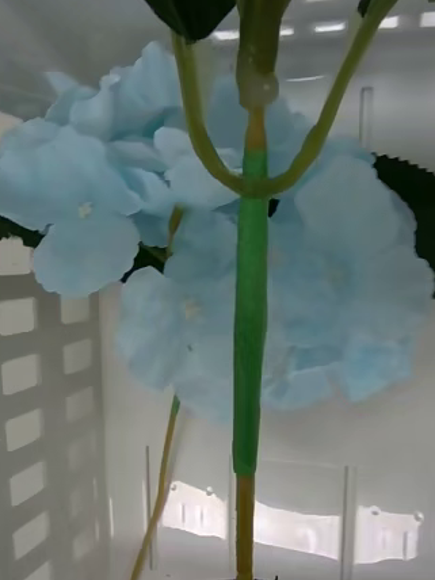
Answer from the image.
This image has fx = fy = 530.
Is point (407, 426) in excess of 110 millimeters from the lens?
yes
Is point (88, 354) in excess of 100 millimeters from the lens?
yes
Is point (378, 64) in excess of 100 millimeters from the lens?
yes
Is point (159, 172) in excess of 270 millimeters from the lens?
no
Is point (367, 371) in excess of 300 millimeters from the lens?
no
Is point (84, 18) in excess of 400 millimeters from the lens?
no
